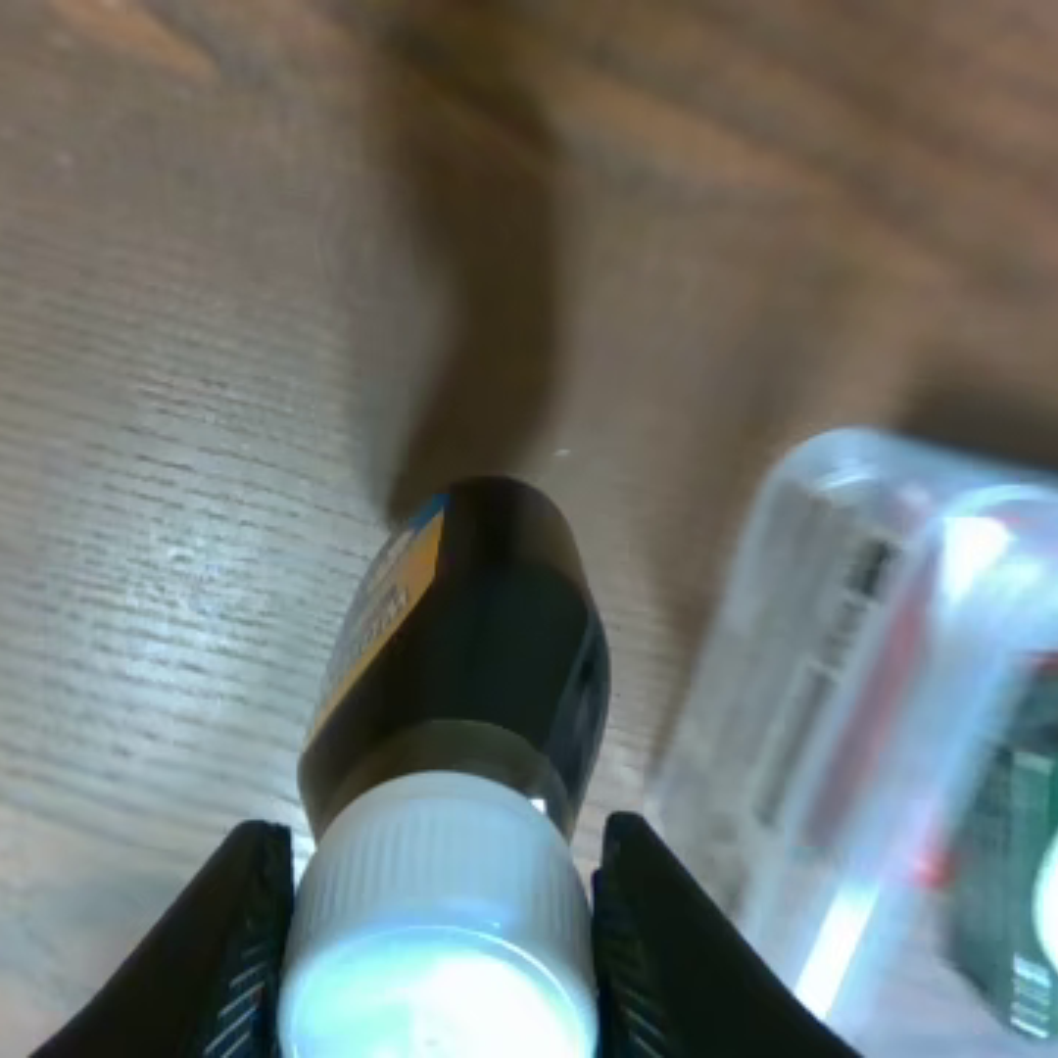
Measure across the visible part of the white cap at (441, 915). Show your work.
Real size ≈ 2.4 cm
Edge pixels: (295, 915), (586, 915)
Apparent size = 586 − 295 = 291 px
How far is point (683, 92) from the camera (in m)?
0.188
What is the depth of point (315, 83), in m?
0.186
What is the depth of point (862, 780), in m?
0.147
